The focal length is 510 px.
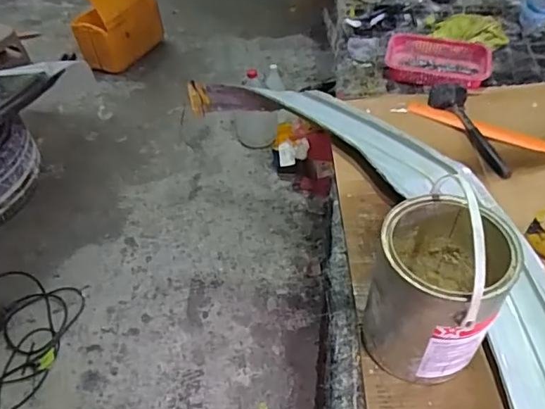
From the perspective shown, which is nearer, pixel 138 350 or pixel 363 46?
pixel 363 46

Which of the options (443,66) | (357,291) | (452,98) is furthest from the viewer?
(443,66)

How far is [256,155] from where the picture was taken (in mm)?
2101

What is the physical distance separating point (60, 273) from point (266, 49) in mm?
1474

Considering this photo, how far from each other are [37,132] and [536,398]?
2.134m

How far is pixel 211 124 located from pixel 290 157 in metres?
0.473

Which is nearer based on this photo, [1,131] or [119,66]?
[1,131]

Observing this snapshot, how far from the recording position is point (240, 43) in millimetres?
2668

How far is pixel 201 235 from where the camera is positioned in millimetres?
1821

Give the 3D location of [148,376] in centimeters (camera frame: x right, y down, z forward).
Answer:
(-36.1, 50.1, 148.7)

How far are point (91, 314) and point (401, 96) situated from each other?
1163mm

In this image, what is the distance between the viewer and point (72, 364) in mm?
1533

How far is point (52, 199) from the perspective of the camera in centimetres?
200.2

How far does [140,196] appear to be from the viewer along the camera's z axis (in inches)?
78.37

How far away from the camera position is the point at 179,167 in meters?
2.094

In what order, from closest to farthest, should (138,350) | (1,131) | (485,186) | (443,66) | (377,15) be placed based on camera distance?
1. (485,186)
2. (443,66)
3. (377,15)
4. (138,350)
5. (1,131)

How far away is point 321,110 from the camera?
42.15 inches

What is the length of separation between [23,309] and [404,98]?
1.358m

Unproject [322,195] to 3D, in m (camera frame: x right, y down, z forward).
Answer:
(0.189, -0.033, 1.918)

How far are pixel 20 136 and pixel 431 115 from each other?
1539 millimetres

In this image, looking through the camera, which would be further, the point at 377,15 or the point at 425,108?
the point at 377,15

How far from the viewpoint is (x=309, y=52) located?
102.47 inches

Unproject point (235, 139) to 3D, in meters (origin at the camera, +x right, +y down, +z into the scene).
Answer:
(-0.151, -0.273, 2.178)
